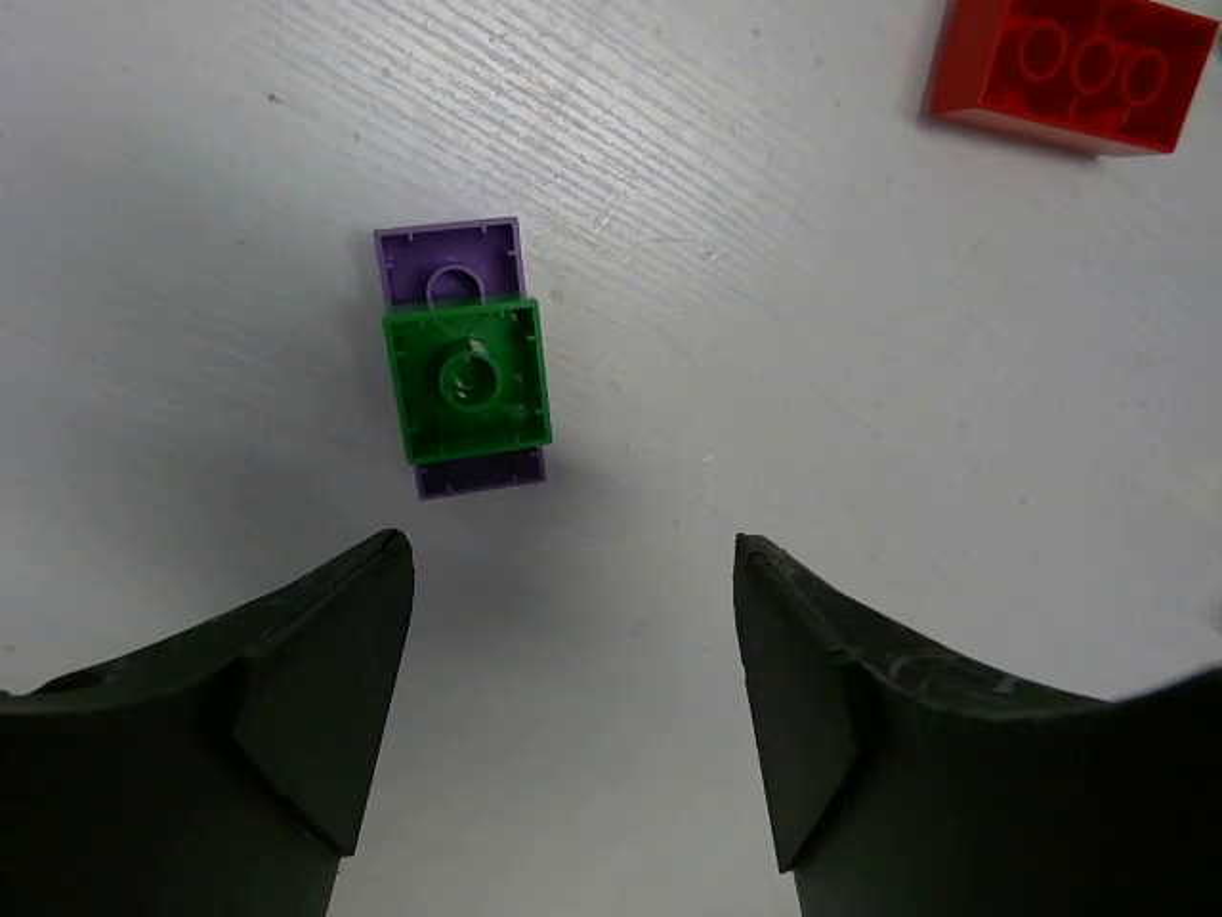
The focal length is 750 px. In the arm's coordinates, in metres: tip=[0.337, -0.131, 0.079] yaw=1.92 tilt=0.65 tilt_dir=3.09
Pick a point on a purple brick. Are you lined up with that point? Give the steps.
Purple brick: at (453, 258)
Where the gripper would land if lowered straight down: (531, 488)
Gap right in the image ≈ -0.015 m
Gap up in the image ≈ 0.055 m
Image right, in the arm's axes = (cos(yaw), sin(yaw)) = (cos(1.92), sin(1.92)) = (-0.342, 0.940)
Image up, in the arm's axes = (-sin(yaw), cos(yaw)) = (-0.940, -0.342)
Move = gap right × image right + gap up × image up = -0.015 × (-0.342, 0.940) + 0.055 × (-0.940, -0.342) = (-0.047, -0.033) m
New position = tip + move = (0.337, -0.131) + (-0.047, -0.033) = (0.290, -0.164) m
Length of the move = √((-0.047)² + (-0.033)²) = 0.057 m
Lined up (within 0.02 m)? 0.057 ≥ 0.02, so no
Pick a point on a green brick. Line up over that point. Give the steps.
Green brick: at (464, 377)
Where the gripper would land if lowered straight down: (531, 488)
Gap right in the image ≈ -0.016 m
Gap up in the image ≈ 0.031 m
Image right, in the arm's axes = (cos(yaw), sin(yaw)) = (cos(1.92), sin(1.92)) = (-0.342, 0.940)
Image up, in the arm's axes = (-sin(yaw), cos(yaw)) = (-0.940, -0.342)
Move = gap right × image right + gap up × image up = -0.016 × (-0.342, 0.940) + 0.031 × (-0.940, -0.342) = (-0.024, -0.026) m
New position = tip + move = (0.337, -0.131) + (-0.024, -0.026) = (0.313, -0.157) m
Length of the move = √((-0.024)² + (-0.026)²) = 0.035 m
Already lined up (within 0.02 m)? 0.035 ≥ 0.02, so no
